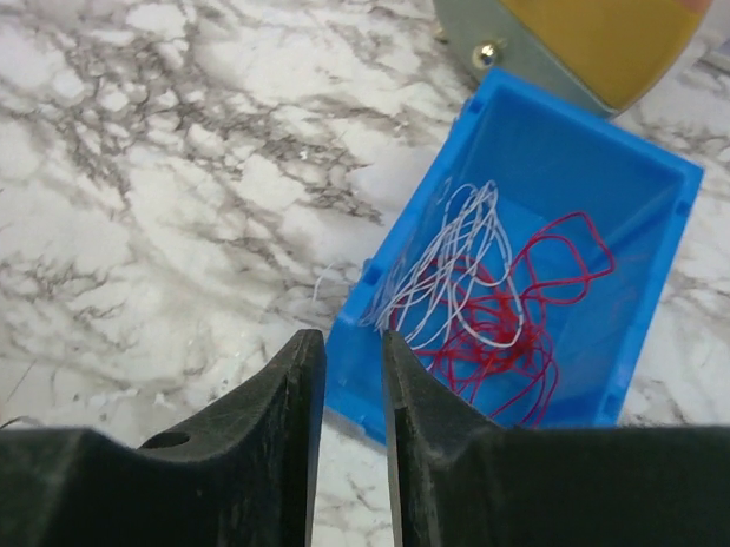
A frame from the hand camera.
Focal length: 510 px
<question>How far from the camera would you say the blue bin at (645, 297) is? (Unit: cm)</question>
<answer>I'd estimate 28 centimetres.</answer>
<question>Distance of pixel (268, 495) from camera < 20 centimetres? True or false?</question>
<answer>True.</answer>
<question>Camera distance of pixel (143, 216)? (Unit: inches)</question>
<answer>I'd estimate 16 inches.</answer>
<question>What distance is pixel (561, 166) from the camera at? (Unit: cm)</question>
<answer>I'd estimate 37 centimetres.</answer>
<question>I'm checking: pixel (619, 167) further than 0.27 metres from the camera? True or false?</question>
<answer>True.</answer>
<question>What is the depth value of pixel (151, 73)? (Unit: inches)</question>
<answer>It's about 18 inches away.</answer>
